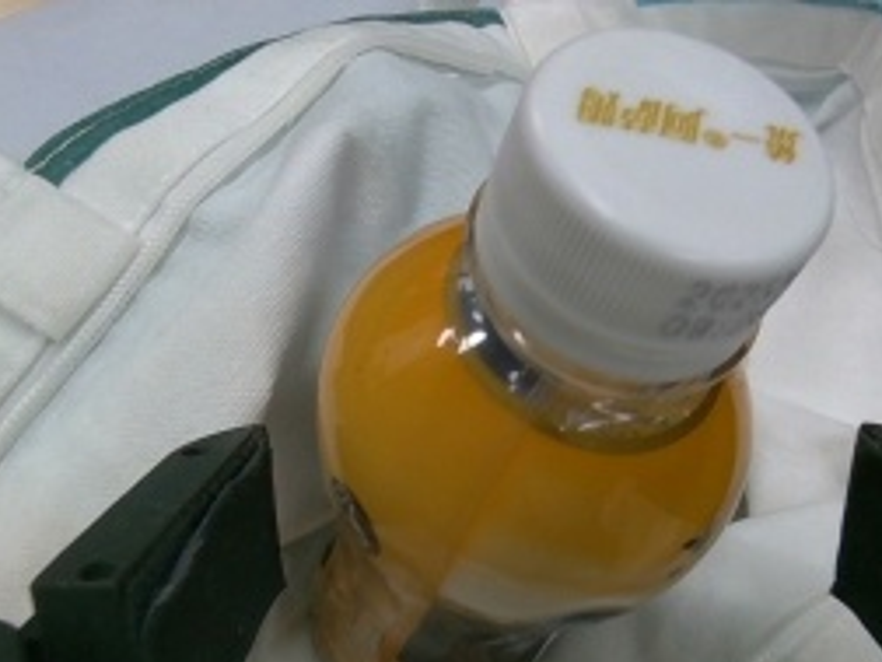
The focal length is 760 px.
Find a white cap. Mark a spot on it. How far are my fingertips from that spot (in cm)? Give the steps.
Where the fingertips would meet: pixel (548, 471), depth ≈ 11.4 cm
White cap: pixel (652, 173), depth ≈ 6.3 cm
Ahead = object depth − fingertip depth = 6.3 − 11.4 = -5.1 cm
Right of the fingertips ≈ 0.4 cm
Down from the fingertips ≈ -2.8 cm
Total distance = √(ahead² + right² + down²) = √((-5.1)² + 0.4² + (-2.8)²) = 5.8 cm
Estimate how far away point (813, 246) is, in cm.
6.5
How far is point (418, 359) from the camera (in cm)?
8.7
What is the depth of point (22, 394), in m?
0.133
